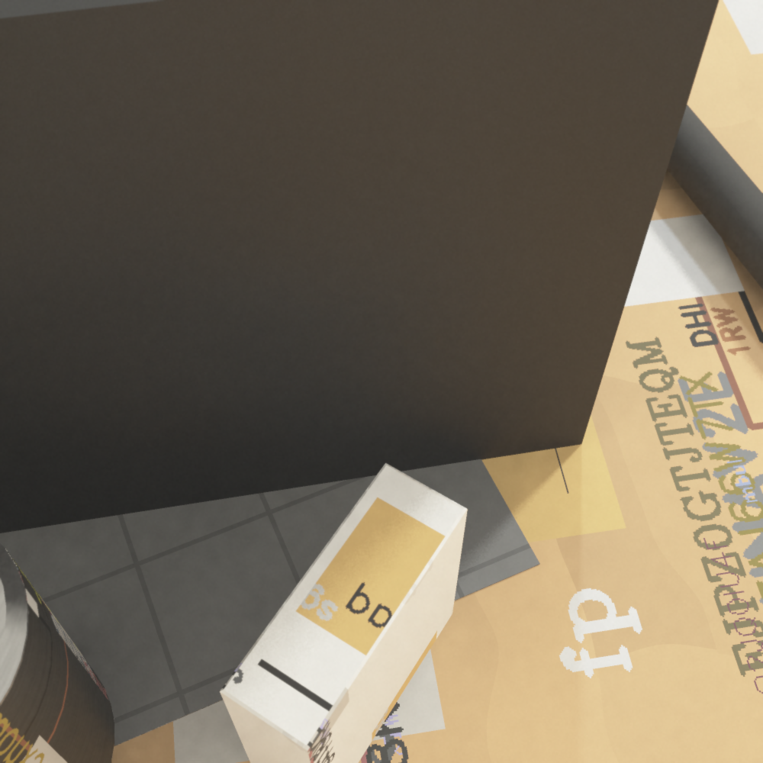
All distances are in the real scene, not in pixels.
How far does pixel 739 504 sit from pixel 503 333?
0.418 ft

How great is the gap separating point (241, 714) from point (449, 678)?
3.97 inches

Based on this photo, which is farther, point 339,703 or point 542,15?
point 339,703

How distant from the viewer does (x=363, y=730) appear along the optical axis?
326 millimetres

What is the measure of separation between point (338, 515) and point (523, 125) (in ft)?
0.59

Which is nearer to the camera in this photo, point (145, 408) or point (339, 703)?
point (339, 703)

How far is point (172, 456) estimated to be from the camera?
0.37m

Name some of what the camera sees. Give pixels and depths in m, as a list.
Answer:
- box [351, 629]: 0.285 m

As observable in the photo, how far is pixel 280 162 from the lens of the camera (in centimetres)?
26.1

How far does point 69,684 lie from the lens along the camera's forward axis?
0.973 feet

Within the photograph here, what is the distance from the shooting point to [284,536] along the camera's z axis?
39.1 centimetres

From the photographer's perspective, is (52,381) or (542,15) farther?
(52,381)

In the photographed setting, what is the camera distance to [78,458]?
14.11 inches

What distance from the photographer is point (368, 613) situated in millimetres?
287

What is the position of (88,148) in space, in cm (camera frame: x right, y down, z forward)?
(-6.8, -5.4, 24.7)

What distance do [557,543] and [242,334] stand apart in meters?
0.15

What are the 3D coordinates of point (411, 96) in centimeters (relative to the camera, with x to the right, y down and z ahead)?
(0.7, -6.7, 25.1)

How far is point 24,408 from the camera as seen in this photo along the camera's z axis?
0.33 m
